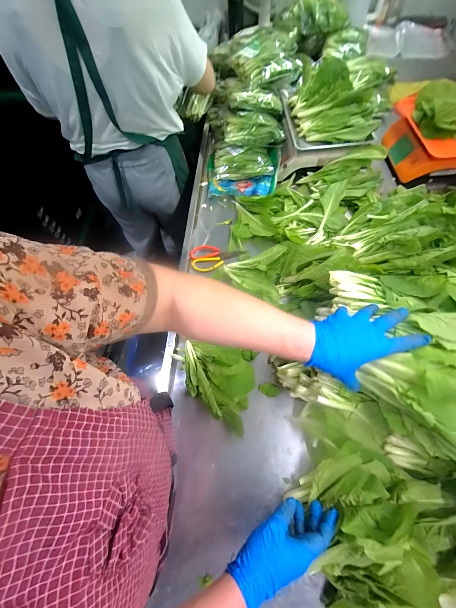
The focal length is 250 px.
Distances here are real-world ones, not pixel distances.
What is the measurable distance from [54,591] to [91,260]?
244 mm

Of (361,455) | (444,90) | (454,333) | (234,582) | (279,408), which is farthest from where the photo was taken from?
(444,90)

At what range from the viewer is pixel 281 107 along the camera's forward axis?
84.4 centimetres

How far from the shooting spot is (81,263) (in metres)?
0.23

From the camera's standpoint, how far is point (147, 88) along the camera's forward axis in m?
0.55

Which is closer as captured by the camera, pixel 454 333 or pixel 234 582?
pixel 234 582

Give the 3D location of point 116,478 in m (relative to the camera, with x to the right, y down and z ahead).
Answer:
(-0.098, 0.152, 0.215)

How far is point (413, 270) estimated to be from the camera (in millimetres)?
487

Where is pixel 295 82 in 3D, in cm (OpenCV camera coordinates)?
(28.4, -92.8, 103.1)

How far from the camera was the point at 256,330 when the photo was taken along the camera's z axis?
32.7cm

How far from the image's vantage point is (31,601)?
5.98 inches

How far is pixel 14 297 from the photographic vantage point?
0.560ft

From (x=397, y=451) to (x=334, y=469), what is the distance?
4.40 inches

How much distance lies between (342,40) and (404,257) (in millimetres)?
1161

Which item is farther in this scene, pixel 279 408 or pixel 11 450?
pixel 279 408

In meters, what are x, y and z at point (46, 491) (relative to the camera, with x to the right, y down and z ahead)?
(-0.123, 0.127, 0.167)

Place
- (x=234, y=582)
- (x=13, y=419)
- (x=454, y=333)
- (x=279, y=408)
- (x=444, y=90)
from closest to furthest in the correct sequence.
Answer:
(x=13, y=419), (x=234, y=582), (x=454, y=333), (x=279, y=408), (x=444, y=90)

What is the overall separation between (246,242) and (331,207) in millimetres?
255

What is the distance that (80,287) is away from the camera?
0.21 meters

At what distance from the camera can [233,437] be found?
508 millimetres

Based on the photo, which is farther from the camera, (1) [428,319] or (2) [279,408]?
(2) [279,408]

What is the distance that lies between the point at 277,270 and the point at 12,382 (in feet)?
1.87

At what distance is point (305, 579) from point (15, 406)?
546 millimetres
